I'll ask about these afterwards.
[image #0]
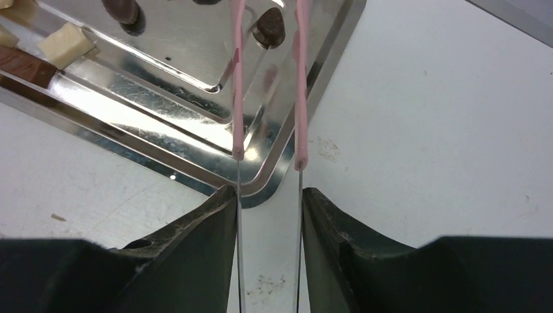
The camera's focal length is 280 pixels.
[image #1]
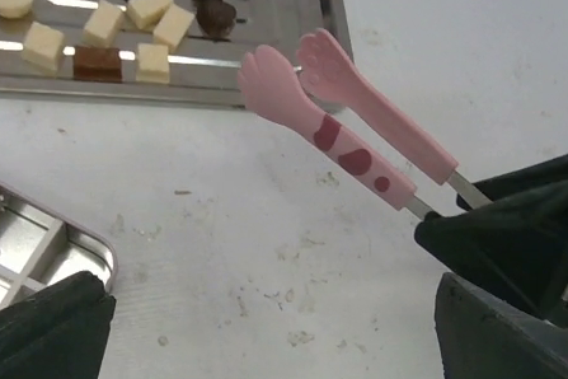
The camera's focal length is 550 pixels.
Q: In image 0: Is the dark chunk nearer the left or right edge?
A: Left
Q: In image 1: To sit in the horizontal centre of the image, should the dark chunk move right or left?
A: Right
